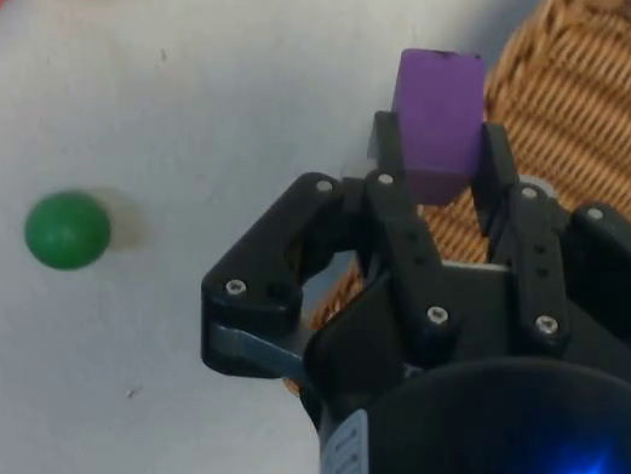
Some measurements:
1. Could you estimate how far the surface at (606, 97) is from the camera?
Roughly 0.382 m.
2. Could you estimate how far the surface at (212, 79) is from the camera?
Roughly 0.387 m.
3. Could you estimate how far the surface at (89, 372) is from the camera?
Roughly 0.503 m.
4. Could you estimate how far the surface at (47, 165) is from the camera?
Roughly 0.413 m.
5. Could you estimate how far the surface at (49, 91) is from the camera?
Roughly 0.389 m.
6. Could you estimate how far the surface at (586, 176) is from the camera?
Roughly 0.410 m.
